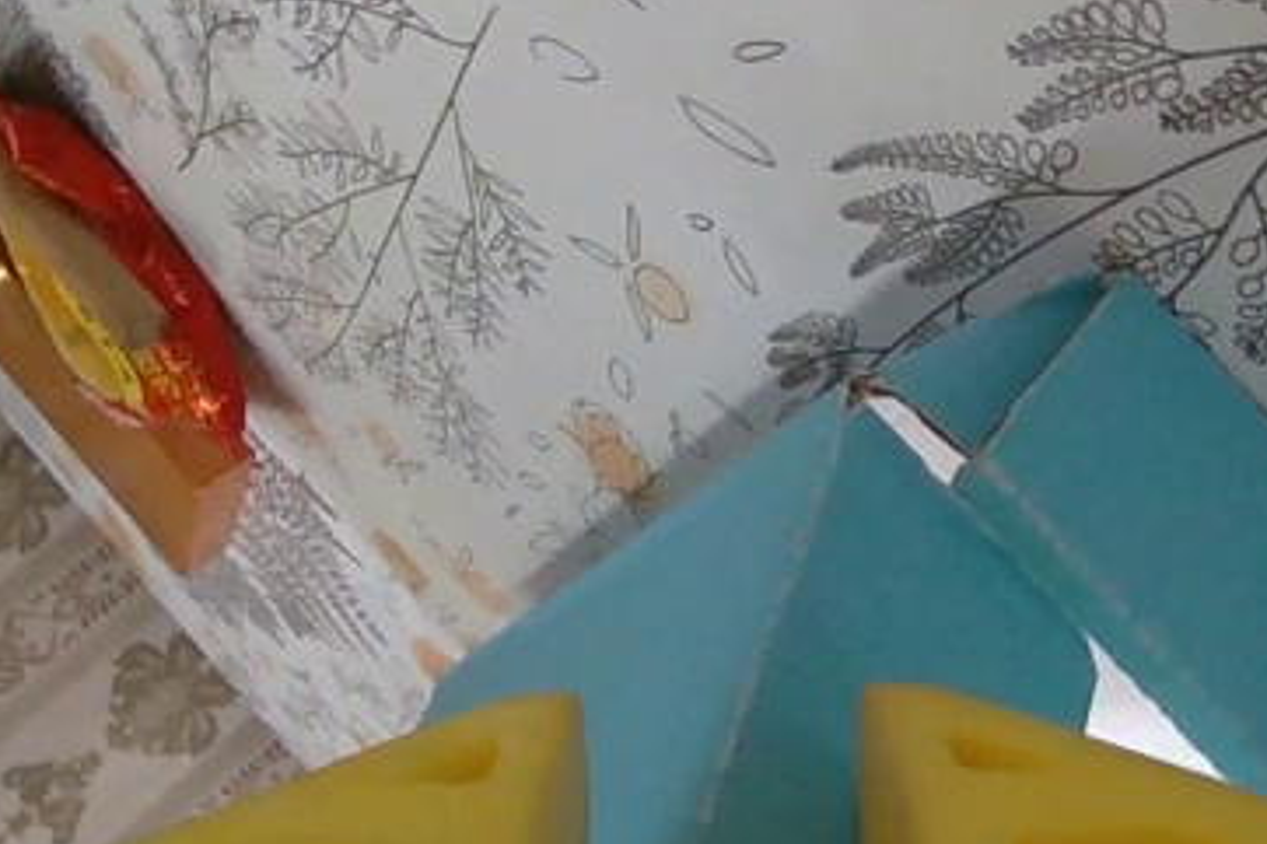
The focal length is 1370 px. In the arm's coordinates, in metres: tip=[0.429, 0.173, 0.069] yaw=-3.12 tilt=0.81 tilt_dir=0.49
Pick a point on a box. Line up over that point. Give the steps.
Box: pixel (1223, 555)
Spot straight below the gripper: (733, 745)
Error right in the picture ≈ 0.018 m
Error up in the picture ≈ -0.004 m
Picture right, in the arm's axes = (cos(yaw), sin(yaw)) = (cos(-3.12), sin(-3.12)) = (-1.000, -0.022)
Picture up, in the arm's axes = (-sin(yaw), cos(yaw)) = (0.022, -1.000)
Move = error right × picture right + error up × picture up = 0.018 × (-1.000, -0.022) + (-0.004) × (0.022, -1.000) = (-0.018, 0.004) m
New position = tip + move = (0.429, 0.173) + (-0.018, 0.004) = (0.411, 0.177) m
Distance to move = √((-0.018)² + 0.004²) = 0.018 m
Already lined up (within 0.02 m)? 0.018 < 0.02, so yes
